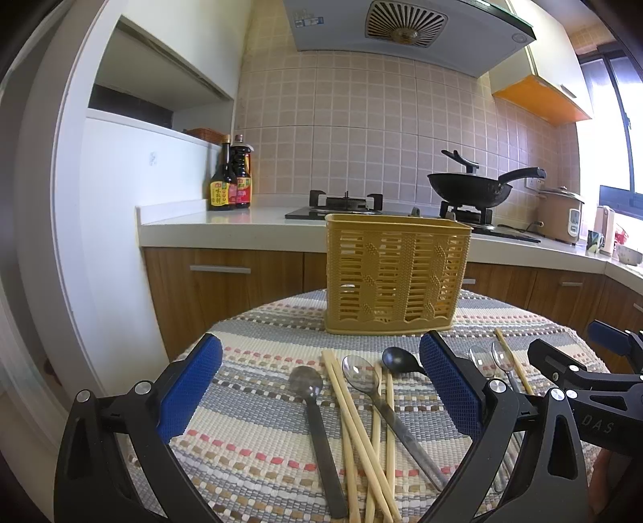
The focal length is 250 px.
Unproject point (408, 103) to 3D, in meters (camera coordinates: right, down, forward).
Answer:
(0.378, -0.712, 0.860)

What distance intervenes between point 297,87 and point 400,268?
995 millimetres

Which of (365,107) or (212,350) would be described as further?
(365,107)

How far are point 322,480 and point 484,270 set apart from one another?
514mm

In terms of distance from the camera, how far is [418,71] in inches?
31.50

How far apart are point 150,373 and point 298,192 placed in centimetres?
86.0

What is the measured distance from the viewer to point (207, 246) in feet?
1.513

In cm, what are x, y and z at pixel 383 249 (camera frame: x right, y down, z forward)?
(7.1, -2.0, 27.3)

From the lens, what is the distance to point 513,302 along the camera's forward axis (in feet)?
1.610

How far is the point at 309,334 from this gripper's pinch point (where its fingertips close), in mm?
191

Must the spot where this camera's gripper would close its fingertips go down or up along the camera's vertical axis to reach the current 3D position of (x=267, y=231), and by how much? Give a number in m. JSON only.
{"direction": "up", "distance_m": 0.101}

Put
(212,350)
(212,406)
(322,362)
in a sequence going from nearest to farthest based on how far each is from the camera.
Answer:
1. (212,350)
2. (212,406)
3. (322,362)

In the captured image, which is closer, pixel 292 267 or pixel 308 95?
pixel 292 267

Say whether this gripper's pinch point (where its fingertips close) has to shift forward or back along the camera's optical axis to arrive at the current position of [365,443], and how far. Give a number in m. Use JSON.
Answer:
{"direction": "forward", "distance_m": 0.024}

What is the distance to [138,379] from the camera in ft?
1.461

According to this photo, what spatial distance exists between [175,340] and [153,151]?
1.635 feet

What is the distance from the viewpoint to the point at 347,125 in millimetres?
908

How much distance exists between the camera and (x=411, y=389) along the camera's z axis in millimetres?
214

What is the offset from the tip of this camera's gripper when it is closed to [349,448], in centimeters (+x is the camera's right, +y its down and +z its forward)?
(2.2, 10.5, 2.2)

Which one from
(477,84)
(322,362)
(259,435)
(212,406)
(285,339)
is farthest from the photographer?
(477,84)

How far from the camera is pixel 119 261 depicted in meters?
0.406

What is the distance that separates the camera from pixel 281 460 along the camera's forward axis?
0.142 m

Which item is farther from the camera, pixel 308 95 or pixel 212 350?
pixel 308 95

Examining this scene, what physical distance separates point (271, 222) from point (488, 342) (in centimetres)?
42.2

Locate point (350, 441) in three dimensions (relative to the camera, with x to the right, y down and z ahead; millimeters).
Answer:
(23, 138, 160)

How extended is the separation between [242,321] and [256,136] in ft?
2.924

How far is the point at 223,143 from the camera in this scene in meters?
0.728
